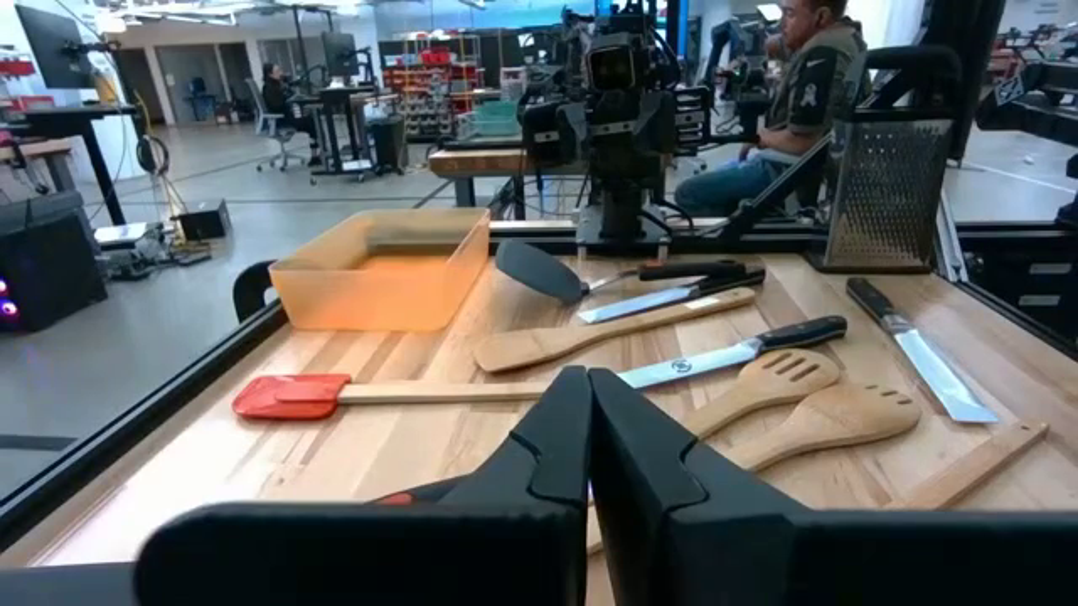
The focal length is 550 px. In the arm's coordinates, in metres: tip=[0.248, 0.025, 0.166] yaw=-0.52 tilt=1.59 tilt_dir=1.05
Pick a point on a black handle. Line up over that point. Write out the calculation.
Black handle: pixel (799, 335)
Going straight down, the gripper lands: below the picture
Gap right in the picture ~ 0.210 m
Gap up in the picture ~ 0.354 m
Picture right, in the arm's axes = (cos(yaw), sin(yaw)) = (cos(-0.52), sin(-0.52)) = (0.868, -0.497)
Picture up, in the arm's axes = (-sin(yaw), cos(yaw)) = (0.497, 0.868)
Move = gap right * picture right + gap up * picture up = 0.210 * (0.868, -0.497) + 0.354 * (0.497, 0.868) = (0.358, 0.203) m
New position = tip + move = (0.248, 0.025) + (0.358, 0.203) = (0.606, 0.228) m
Length of the move = sqrt(0.358**2 + 0.203**2) = 0.412 m
Lined up already (within 0.02 m)? 0.412 >= 0.02, so no
